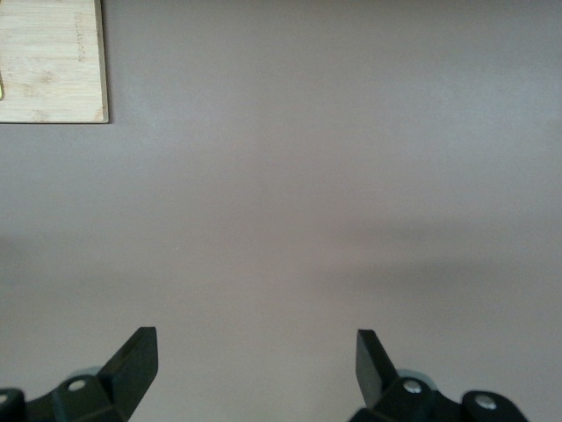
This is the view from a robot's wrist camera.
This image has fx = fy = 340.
point x=56, y=131 depth estimate: 0.535 m
measured depth of point x=20, y=119: 0.522 m
point x=45, y=210 distance from viewpoint: 0.554 m
point x=368, y=356 distance to camera: 0.128 m
true distance point x=32, y=309 to point x=56, y=131: 0.309 m
